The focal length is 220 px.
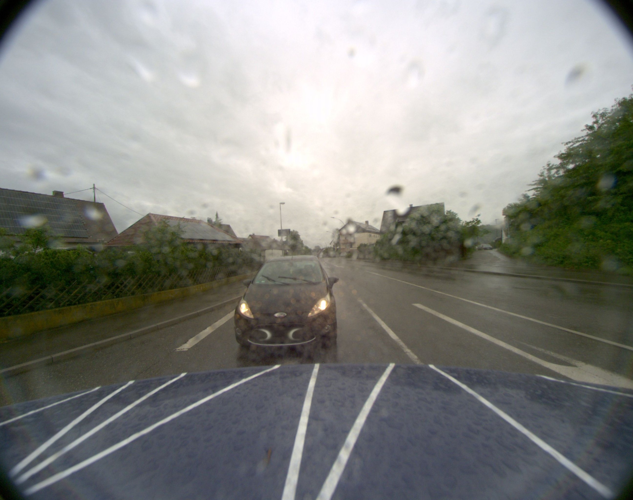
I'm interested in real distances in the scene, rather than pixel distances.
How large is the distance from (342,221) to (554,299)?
4739 cm

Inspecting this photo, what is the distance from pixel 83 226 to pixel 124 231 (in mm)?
9257

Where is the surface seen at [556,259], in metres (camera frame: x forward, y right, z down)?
(12.38, 13.29, 0.40)

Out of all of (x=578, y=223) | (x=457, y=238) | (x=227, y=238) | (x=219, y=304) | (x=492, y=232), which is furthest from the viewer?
(x=492, y=232)

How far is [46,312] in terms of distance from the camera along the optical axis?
16.1ft

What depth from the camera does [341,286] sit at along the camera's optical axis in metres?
10.4

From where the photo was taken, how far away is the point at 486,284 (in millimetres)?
9783

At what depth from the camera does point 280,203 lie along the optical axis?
2806 cm

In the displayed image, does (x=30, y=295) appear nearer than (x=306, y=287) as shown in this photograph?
No

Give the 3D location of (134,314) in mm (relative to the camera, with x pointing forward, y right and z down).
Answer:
(6331, -5213, 1773)

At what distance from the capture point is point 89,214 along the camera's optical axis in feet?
77.8

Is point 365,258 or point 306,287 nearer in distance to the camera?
point 306,287

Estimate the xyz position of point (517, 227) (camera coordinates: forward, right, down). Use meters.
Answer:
(24.50, 21.99, -2.73)

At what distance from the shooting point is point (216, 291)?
9.55 m

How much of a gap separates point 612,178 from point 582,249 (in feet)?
13.2

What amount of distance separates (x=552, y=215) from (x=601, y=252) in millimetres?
10437

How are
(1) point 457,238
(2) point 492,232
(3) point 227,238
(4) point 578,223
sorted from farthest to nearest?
(2) point 492,232
(1) point 457,238
(3) point 227,238
(4) point 578,223

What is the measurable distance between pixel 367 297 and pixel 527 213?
24.9m

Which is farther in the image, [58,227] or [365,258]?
[365,258]

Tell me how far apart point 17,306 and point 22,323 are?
14.1 inches

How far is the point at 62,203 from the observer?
2236 centimetres

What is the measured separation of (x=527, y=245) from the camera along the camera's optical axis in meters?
16.7

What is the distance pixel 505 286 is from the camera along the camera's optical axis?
8.98 metres
